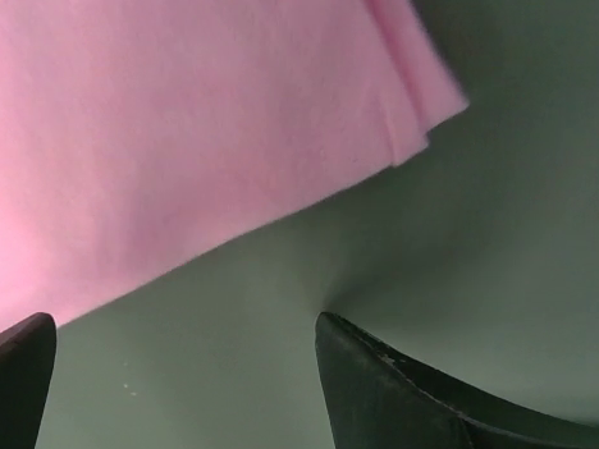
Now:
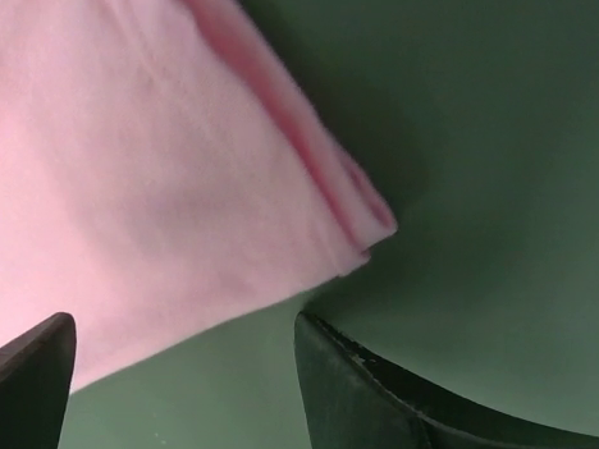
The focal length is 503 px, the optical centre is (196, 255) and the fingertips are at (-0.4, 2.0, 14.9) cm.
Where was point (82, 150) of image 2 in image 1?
[69, 31]
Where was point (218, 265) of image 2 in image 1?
[235, 167]
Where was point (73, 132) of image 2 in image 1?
[58, 5]
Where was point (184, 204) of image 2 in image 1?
[200, 93]
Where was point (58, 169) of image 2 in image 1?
[32, 59]
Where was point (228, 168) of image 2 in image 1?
[266, 38]
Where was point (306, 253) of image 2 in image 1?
[359, 139]
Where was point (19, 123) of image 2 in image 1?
out of view
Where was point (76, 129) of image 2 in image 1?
[62, 1]
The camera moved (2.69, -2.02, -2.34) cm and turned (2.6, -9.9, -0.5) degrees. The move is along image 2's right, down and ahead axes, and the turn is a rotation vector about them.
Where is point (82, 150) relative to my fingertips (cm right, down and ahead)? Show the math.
In image 1: (69, 31)
Lens distortion: small
With the camera's turn undone = (69, 31) rotated by (-2.6, 9.9, 0.5) degrees = (162, 63)
Disparity in y = 63 - 150 = -87 px
Pixels from centre = 63 - 255 = -192 px
Depth = (focal length * move down - pixels from centre * move ahead) / disparity = (503 * (-2.02) - (-192) * (-2.34)) / (-87) = (-1016.06 - 449.28) / (-87) = -1465.34 / (-87) = 16.8 cm
Right of the camera = (x - centre x) * depth / focal length = (82 - 196) * 16.8 / 503 = -3.8 cm
Down from the camera = (y - centre y) * depth / focal length = (150 - 255) * 16.8 / 503 = -3.5 cm
From the fingertips = (right, down, depth) - fingertips = (-3.8, -3.5, 16.8) - (-0.4, 2.0, 14.9) = (-3.4, -5.5, 1.9) cm
Between the fingers? no
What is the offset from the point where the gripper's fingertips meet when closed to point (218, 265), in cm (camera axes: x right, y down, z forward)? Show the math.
In image 1: (235, 167)
Lens distortion: small
With the camera's turn undone = (235, 167) rotated by (-2.6, 9.9, 0.5) degrees = (325, 189)
Disparity in x = 325 - 218 = 107 px
Pixels from centre = 325 - 196 = 129 px
Depth = (focal length * move right - pixels from centre * move ahead) / disparity = (503 * 2.69 - 129 * (-2.34)) / 107 = (1353.07 - (-301.86)) / 107 = 1654.93 / 107 = 15.5 cm
Right of the camera = (x - centre x) * depth / focal length = (218 - 196) * 15.5 / 503 = 0.7 cm
Down from the camera = (y - centre y) * depth / focal length = (265 - 255) * 15.5 / 503 = 0.3 cm
From the fingertips = (right, down, depth) - fingertips = (0.7, 0.3, 15.5) - (-0.4, 2.0, 14.9) = (1.1, -1.7, 0.6) cm
Between the fingers? no
